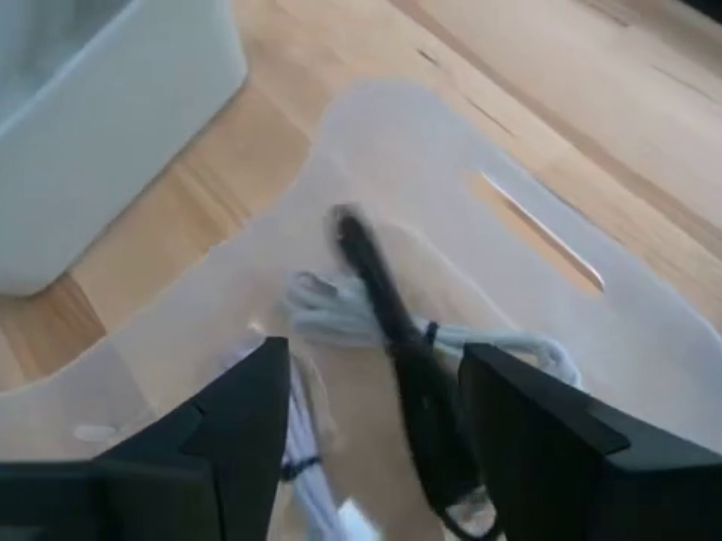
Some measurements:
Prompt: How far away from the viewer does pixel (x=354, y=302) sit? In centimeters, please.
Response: 20.3 centimeters

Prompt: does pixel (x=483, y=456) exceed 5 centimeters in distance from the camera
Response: yep

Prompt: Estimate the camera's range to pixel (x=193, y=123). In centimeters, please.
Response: 24.6 centimeters

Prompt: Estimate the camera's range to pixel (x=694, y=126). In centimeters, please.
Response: 22.5 centimeters

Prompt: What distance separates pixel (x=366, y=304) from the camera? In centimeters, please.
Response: 20.2 centimeters

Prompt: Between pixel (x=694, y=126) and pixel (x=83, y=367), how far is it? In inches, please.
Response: 11.7 inches

